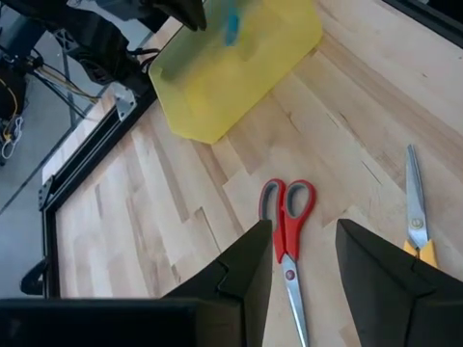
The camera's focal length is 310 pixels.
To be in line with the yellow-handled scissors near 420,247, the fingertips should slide 11.7 centimeters right.
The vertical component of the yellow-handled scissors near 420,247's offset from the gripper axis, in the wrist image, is 10.0 centimeters down.
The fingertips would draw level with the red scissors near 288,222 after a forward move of 22.2 centimeters.
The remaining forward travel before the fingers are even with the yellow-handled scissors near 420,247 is 14.5 centimeters.
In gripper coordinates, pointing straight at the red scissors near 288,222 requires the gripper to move down.
